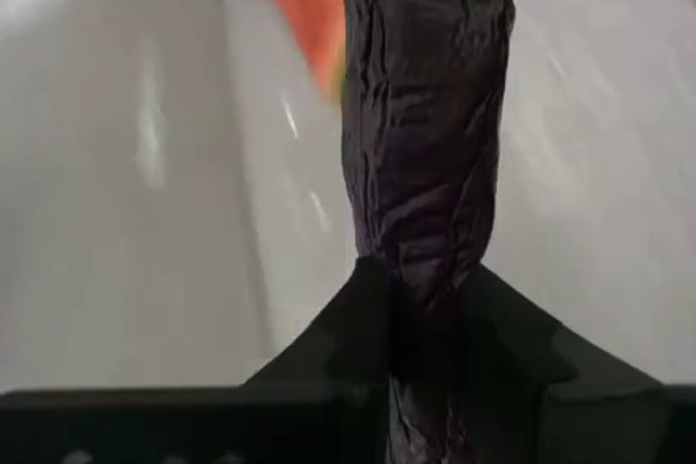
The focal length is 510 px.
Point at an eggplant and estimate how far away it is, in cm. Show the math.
Location: (420, 273)
Edge pixels: (346, 185), (494, 188)
Span in pixels = sqrt((494 - 346)^2 + (188 - 185)^2) = 148 px
Actual span ≈ 2.9 cm
Depth = focal length * actual span / span in pixels = 510 * 2.9 / 148 = 10.0 cm
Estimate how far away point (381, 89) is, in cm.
9.0
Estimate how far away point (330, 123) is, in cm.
22.7
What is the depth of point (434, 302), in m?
0.092
